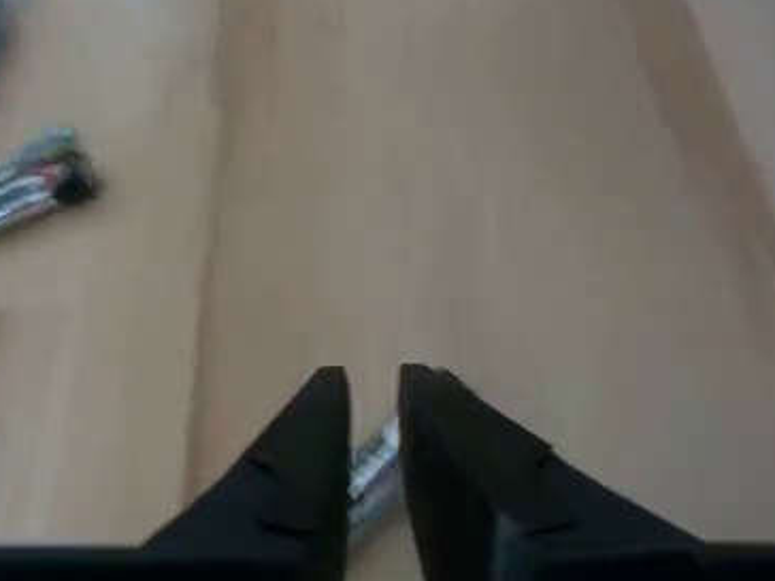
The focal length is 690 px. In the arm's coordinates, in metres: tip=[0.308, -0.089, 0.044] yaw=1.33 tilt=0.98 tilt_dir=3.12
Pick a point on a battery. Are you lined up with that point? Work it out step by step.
Battery: at (369, 469)
Spot straight below the gripper: (419, 488)
Gap right in the picture ≈ -0.008 m
Gap up in the picture ≈ 0.002 m
Picture right, in the arm's axes = (cos(yaw), sin(yaw)) = (cos(1.33), sin(1.33)) = (0.238, 0.971)
Picture up, in the arm's axes = (-sin(yaw), cos(yaw)) = (-0.971, 0.238)
Move = gap right × picture right + gap up × picture up = -0.008 × (0.238, 0.971) + 0.002 × (-0.971, 0.238) = (-0.004, -0.007) m
Goal = tip + move = (0.308, -0.089) + (-0.004, -0.007) = (0.304, -0.096) m
Length of the move = √((-0.004)² + (-0.007)²) = 0.008 m
Lined up (within 0.02 m)? 0.008 < 0.02, so yes
